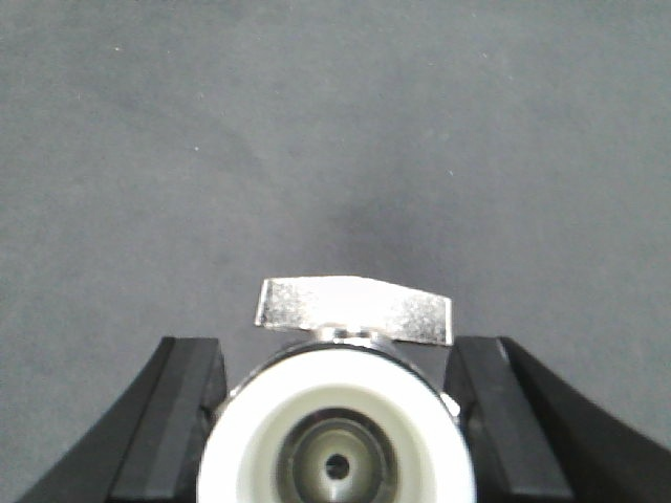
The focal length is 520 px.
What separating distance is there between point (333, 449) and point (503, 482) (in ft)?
0.11

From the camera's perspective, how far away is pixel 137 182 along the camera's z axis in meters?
0.53

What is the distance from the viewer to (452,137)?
1.851ft

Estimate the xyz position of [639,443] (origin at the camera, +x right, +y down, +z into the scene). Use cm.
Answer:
(4.4, 3.0, 7.5)

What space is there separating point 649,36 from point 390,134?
36.0 cm

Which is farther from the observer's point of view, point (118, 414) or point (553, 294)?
point (553, 294)

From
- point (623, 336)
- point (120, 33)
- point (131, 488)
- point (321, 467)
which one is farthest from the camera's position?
point (120, 33)

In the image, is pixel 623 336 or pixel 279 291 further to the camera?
pixel 623 336

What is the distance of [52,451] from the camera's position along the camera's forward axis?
411 millimetres

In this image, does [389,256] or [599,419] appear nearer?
[599,419]

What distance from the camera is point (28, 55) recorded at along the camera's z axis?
62.2 centimetres

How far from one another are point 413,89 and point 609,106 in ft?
0.71

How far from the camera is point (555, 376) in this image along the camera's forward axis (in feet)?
0.31

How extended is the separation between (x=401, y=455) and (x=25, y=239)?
511 mm

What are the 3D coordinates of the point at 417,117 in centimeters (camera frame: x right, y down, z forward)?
(9.2, -13.0, 57.7)

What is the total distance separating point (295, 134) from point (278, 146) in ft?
0.08

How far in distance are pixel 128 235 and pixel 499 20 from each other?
20.07 inches

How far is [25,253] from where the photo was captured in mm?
494

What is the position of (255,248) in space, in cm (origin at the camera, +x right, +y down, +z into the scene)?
(-7.7, 1.4, 49.7)

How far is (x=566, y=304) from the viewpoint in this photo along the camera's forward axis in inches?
18.34

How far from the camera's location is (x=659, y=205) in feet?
1.70

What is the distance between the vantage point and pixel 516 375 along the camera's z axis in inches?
3.94

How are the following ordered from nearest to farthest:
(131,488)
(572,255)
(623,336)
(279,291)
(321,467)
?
(131,488), (321,467), (279,291), (623,336), (572,255)
